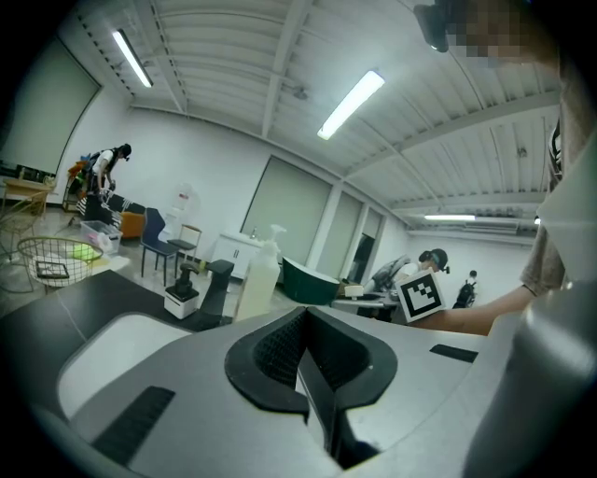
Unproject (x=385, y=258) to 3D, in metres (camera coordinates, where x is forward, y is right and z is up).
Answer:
(3.873, 2.493, -0.586)

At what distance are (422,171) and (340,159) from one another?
1602 mm

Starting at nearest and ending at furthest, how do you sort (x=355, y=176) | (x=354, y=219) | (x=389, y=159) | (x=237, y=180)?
(x=389, y=159), (x=237, y=180), (x=355, y=176), (x=354, y=219)

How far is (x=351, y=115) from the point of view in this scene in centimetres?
140.3

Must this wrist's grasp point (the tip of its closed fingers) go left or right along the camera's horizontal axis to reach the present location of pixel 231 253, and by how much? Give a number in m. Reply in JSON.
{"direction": "left", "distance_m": 1.138}

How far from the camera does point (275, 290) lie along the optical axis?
255.4 centimetres

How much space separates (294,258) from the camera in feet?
10.28

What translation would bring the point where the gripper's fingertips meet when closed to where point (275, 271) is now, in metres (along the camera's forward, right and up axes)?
(0.204, -0.070, -0.021)

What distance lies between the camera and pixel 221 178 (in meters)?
2.42

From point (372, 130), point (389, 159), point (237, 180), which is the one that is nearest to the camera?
point (372, 130)

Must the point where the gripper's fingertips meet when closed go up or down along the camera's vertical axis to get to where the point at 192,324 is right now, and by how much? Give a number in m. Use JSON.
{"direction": "down", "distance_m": 0.166}

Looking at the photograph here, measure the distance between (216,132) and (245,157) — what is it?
0.88m

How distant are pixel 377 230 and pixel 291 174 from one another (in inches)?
112.73

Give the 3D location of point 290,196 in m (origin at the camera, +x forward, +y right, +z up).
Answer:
(2.988, -0.267, 0.920)

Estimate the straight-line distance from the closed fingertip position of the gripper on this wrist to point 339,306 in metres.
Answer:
0.15

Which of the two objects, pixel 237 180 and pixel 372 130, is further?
pixel 237 180

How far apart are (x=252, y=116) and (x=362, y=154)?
2219mm

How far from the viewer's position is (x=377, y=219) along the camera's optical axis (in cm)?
383.5

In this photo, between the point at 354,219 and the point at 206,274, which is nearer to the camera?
the point at 206,274

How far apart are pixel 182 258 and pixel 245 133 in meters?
2.80

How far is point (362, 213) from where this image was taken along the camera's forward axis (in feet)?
11.69

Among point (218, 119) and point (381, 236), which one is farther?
point (381, 236)

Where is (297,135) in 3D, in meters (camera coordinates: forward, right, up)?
(2.394, -0.113, 2.011)

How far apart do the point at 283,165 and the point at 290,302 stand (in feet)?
9.10

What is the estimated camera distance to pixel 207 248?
2.40 m

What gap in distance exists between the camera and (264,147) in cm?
266.2

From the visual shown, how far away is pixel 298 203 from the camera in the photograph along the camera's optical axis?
3.07 meters
